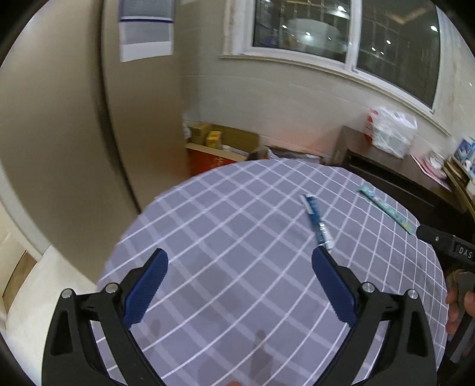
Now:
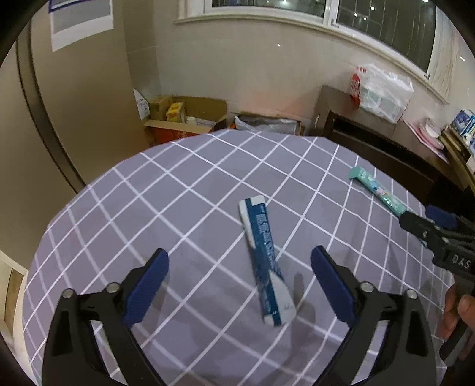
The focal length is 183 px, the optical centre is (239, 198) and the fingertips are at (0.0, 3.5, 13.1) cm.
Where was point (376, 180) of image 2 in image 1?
[374, 192]
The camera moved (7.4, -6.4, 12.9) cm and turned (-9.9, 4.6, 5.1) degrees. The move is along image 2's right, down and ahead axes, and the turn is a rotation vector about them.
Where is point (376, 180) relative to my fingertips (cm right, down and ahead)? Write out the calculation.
In image 1: (374, 192)
Lens distortion: significant, but it mostly cancels in the depth
Corrected for the turn = (374, 192) rotated by (9.9, -4.6, -5.1) degrees = (353, 150)
Parallax in y = 150 − 180 = -30 px
Pixels from centre = 150 − 198 = -48 px
Depth = (focal length × move down − pixels from centre × move ahead) ÷ parallax = (183 × (-6.4) − (-48) × 12.9) ÷ (-30) = (-1171.2 − (-619.2)) ÷ (-30) = -552 ÷ (-30) = 18.4 cm
Right of the camera ≈ 17.4 cm
Down from the camera ≈ -2.3 cm
Offset = (right, down, depth) − fingertips = (17.4, -2.3, 18.4) − (0.0, 3.5, 13.1) = (17.4, -5.8, 5.3) cm
Between the fingers? no
